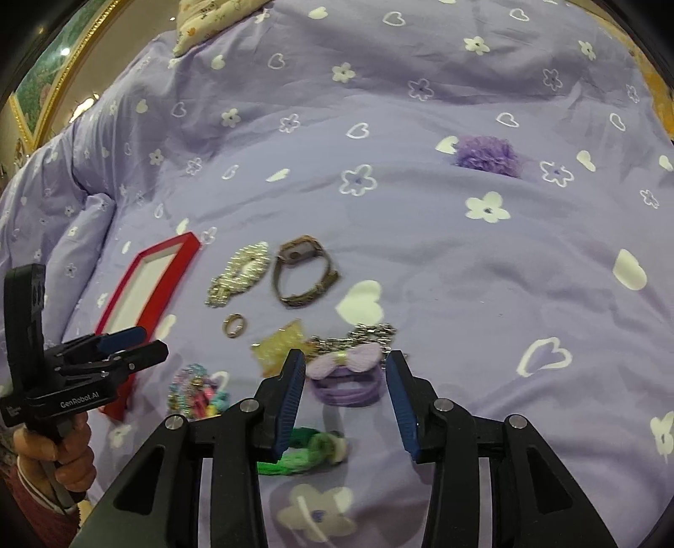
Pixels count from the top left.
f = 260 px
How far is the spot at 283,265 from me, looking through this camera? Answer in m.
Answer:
It's about 0.245 m away.
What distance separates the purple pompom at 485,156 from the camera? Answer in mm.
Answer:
I'd say 212 mm.
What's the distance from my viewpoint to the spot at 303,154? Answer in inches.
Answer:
Depth: 14.2 in.
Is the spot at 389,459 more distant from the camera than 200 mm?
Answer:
no
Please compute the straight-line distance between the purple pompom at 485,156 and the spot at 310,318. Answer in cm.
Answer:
Just about 23.4 cm.
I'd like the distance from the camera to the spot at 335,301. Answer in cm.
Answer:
It's about 20.5 cm away.
